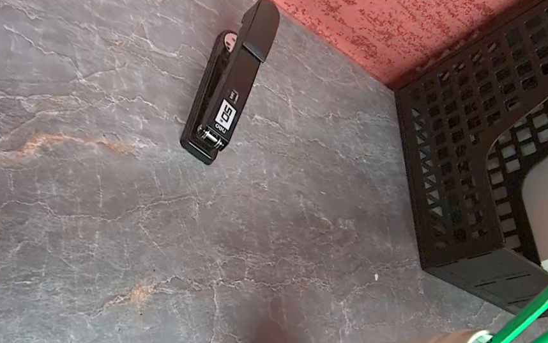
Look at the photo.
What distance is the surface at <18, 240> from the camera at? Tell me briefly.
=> About 22.7 cm.
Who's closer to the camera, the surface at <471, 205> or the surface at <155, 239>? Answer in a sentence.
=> It looks like the surface at <155, 239> is nearer.
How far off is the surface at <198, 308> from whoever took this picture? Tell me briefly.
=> Roughly 29.7 cm from the viewpoint.
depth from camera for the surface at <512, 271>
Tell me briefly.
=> Depth: 52.4 cm.
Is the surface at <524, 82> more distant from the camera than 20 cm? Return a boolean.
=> True
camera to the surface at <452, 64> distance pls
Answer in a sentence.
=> That's 60.9 cm.
